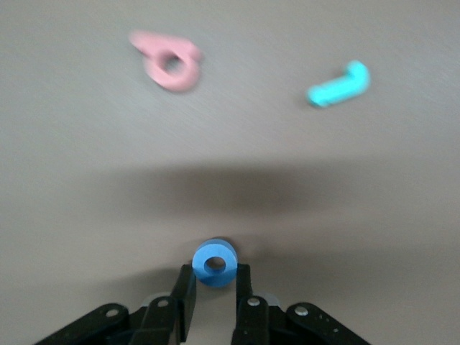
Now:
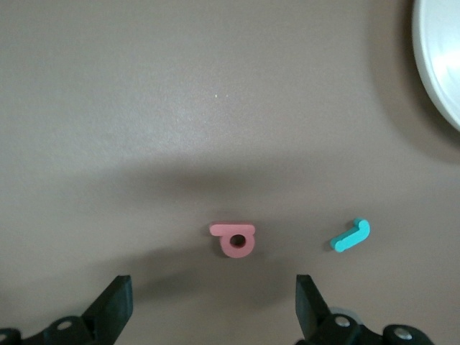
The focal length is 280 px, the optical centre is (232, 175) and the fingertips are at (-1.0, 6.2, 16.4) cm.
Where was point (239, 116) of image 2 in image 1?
out of view
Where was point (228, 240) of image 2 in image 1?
[155, 57]
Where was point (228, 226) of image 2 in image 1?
[155, 34]
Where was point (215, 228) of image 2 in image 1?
[137, 35]
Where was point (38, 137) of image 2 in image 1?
out of view
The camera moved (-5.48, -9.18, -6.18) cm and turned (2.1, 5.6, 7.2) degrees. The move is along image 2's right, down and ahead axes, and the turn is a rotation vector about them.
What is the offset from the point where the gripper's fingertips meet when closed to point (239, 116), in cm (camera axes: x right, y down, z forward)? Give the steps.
In image 1: out of view, so can't triangulate
Depth ≈ 20.0 cm
Right of the camera = (x - centre x) × depth / focal length = (239 - 232) × 20.0 / 280 = 0.5 cm
Down from the camera = (y - centre y) × depth / focal length = (116 - 175) × 20.0 / 280 = -4.2 cm
Offset = (right, down, depth) - fingertips = (0.5, -4.2, 20.0) - (-1.0, 6.2, 16.4) = (1.5, -10.4, 3.6) cm
Would closing now pinch that exact spot? no
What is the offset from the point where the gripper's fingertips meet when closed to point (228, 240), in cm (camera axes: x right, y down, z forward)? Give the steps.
In image 1: (155, 57)
Lens distortion: small
Without the rotation = (155, 57) rotated by (-2.1, -5.6, -7.2) degrees = (112, 77)
Disparity in y = 77 - 240 = -163 px
Pixels from centre = 77 - 175 = -98 px
Depth = (focal length × move down - pixels from centre × move ahead) / disparity = (280 × (-9.18) - (-98) × (-6.18)) / (-163) = (-2570.4 - 605.64) / (-163) = -3176.04 / (-163) = 19.5 cm
Right of the camera = (x - centre x) × depth / focal length = (228 - 232) × 19.5 / 280 = -0.3 cm
Down from the camera = (y - centre y) × depth / focal length = (240 - 175) × 19.5 / 280 = 4.5 cm
Offset = (right, down, depth) - fingertips = (-0.3, 4.5, 19.5) - (-1.0, 6.2, 16.4) = (0.7, -1.7, 3.1) cm
Would closing now pinch that exact spot? no
